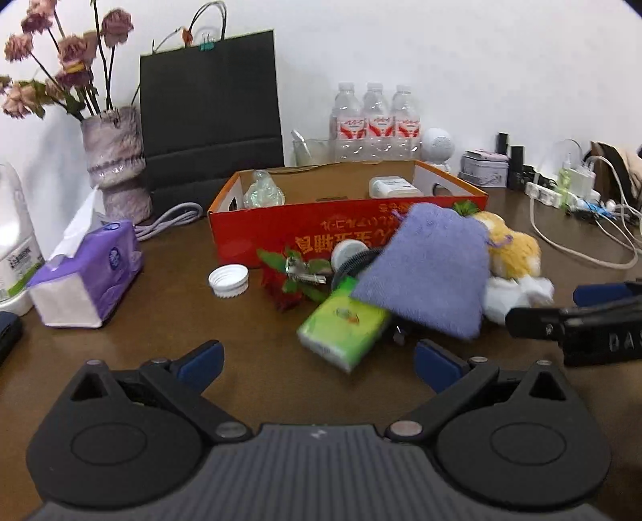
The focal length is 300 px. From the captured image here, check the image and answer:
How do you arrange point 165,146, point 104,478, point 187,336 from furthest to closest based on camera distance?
point 165,146 > point 187,336 > point 104,478

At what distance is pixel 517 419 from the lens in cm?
5.3

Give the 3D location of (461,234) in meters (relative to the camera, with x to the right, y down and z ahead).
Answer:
(0.127, -0.030, 0.248)

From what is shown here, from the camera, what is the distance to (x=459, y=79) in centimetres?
55.0

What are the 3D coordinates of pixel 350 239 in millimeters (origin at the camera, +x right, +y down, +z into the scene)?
(29, -27, 286)

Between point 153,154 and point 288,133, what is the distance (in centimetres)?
27.4

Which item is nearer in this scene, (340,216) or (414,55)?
(340,216)

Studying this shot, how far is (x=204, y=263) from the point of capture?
1.130 ft

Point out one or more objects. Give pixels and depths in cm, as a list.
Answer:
- white cap [228,281]: 27.6 cm
- black paper bag [209,120]: 43.5 cm
- purple tissue box [88,281]: 22.2 cm
- purple cloth pouch [433,273]: 22.2 cm
- red cardboard box [281,225]: 29.8 cm
- yellow plush toy [514,249]: 24.4 cm

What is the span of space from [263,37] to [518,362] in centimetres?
55.3

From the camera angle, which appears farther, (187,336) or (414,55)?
(414,55)

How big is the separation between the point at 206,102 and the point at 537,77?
86.2 centimetres

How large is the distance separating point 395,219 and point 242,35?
1.328 ft

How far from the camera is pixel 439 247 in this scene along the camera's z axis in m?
0.242

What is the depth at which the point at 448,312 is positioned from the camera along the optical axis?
190mm

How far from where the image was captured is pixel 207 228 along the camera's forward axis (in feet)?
1.443

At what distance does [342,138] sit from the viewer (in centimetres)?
54.5

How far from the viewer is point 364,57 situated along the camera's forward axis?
50.9 cm
